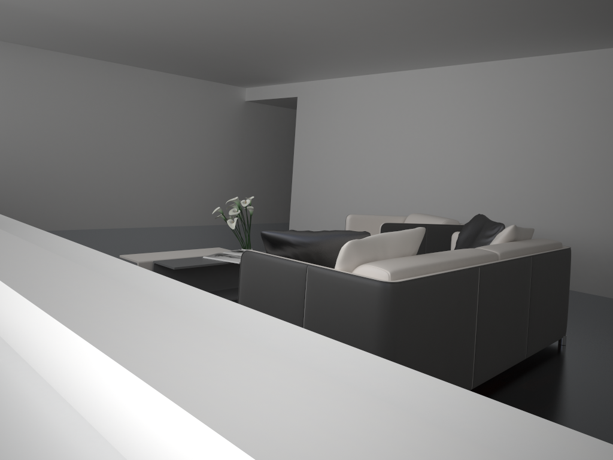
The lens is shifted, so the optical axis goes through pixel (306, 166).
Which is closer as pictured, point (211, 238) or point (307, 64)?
point (307, 64)

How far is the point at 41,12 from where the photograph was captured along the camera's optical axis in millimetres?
5336

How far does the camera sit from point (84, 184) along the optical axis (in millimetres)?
7694

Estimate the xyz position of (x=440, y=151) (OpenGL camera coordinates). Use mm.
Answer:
(1697, 196, -6687)

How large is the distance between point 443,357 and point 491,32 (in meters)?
3.63

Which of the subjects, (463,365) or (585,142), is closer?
(463,365)

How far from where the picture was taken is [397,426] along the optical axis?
0.31 meters

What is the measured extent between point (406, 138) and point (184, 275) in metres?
3.89

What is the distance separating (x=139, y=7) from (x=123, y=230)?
396cm

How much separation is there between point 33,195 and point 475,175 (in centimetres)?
584

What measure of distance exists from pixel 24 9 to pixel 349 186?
183 inches

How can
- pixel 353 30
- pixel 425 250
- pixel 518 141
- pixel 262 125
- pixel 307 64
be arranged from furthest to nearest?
pixel 262 125 > pixel 307 64 > pixel 518 141 > pixel 353 30 > pixel 425 250

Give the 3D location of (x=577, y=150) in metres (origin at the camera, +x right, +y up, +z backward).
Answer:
(2.83, 0.17, -5.52)

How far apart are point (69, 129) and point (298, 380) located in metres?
7.92

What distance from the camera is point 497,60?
6.18 meters

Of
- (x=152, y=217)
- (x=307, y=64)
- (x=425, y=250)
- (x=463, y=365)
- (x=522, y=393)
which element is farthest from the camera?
(x=152, y=217)

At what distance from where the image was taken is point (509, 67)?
20.0 feet

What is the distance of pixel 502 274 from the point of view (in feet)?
9.15

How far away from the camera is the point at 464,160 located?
6440 mm

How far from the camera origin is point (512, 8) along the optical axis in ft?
14.1

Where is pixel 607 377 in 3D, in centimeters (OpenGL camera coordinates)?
(173, -121, -303)

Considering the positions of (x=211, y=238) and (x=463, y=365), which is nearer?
(x=463, y=365)

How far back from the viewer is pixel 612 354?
135 inches
